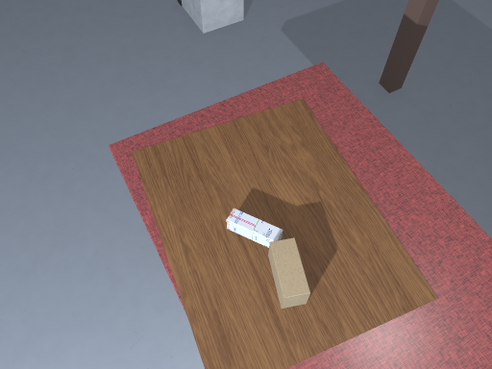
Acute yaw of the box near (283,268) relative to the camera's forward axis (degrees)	12 deg
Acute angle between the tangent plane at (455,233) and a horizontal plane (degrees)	0 deg
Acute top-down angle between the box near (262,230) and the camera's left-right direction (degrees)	27 deg
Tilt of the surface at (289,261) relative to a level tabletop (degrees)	0 deg
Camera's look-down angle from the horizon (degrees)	57 deg
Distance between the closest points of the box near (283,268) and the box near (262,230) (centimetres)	0.6 cm
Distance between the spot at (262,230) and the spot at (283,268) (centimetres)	8.9 cm
